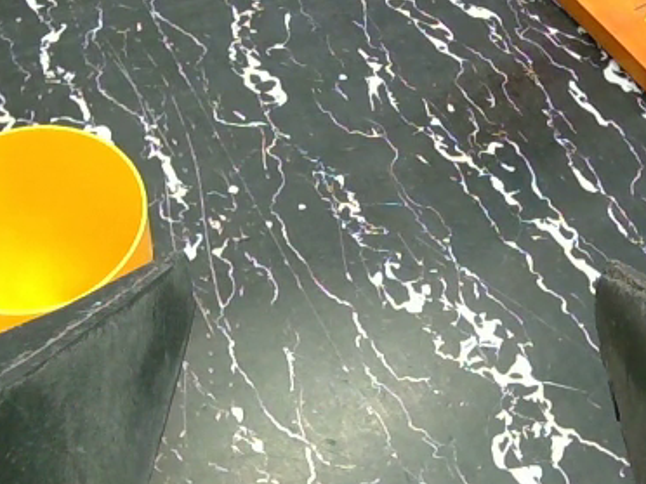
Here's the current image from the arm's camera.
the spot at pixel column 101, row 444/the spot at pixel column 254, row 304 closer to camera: The spot at pixel column 101, row 444.
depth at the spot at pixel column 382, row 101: 53.5 cm.
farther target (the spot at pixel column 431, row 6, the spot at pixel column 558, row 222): The spot at pixel column 431, row 6.
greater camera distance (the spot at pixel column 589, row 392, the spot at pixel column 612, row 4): The spot at pixel column 612, row 4.
